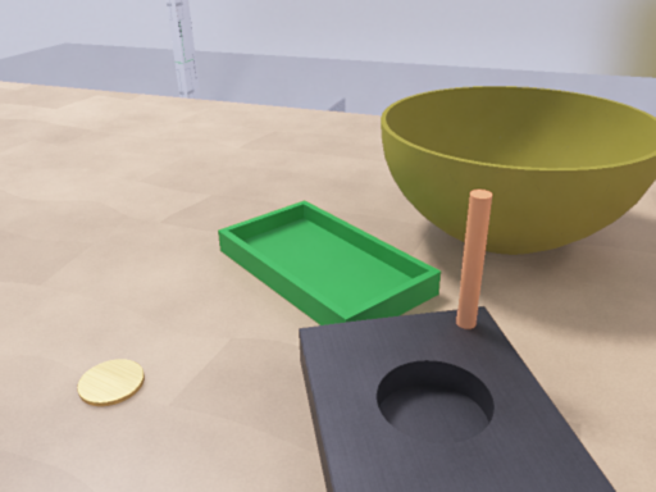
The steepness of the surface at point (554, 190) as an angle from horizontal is 84 deg.
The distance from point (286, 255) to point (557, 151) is 6.1 in.
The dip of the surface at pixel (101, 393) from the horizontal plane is 0 deg.
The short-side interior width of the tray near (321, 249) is 1.7 in.
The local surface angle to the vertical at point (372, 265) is 89 deg.
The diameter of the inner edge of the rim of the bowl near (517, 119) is 4.6 in.
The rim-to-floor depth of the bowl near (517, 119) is 2.1 in.
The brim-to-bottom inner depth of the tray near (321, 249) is 0.3 in.
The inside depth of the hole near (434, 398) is 0.4 in.
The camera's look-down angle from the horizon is 29 deg.
